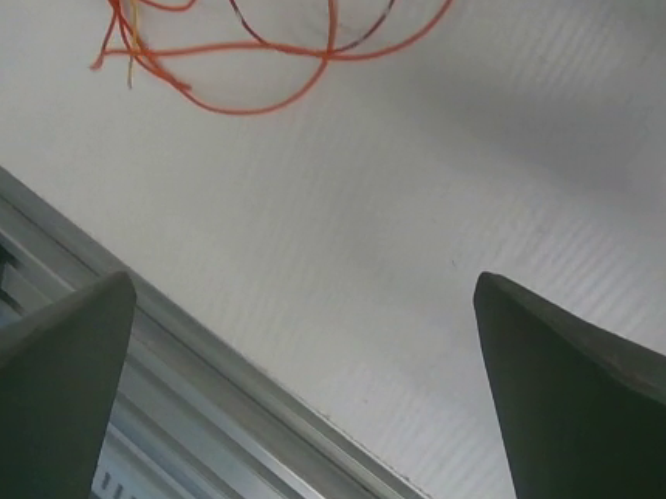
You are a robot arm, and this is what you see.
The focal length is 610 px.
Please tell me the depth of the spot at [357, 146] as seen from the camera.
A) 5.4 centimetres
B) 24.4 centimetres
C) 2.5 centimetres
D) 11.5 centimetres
B)
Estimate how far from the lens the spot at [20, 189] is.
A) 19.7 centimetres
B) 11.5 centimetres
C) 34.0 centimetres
C)
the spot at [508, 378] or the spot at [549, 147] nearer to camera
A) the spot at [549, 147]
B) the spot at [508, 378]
B)
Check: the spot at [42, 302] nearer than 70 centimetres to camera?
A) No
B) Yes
B)
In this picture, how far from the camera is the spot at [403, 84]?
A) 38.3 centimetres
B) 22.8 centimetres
B)
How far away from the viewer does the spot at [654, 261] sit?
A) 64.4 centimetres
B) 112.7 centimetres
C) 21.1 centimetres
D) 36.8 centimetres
C)
